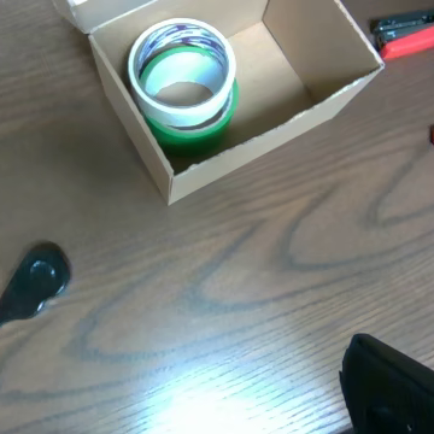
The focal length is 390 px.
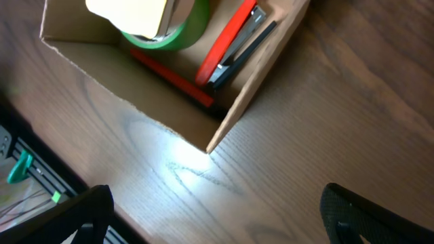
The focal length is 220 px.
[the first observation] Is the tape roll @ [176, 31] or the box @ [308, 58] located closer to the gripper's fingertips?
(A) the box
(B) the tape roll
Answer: B
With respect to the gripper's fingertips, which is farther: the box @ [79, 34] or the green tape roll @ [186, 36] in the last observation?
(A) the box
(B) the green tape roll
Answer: A
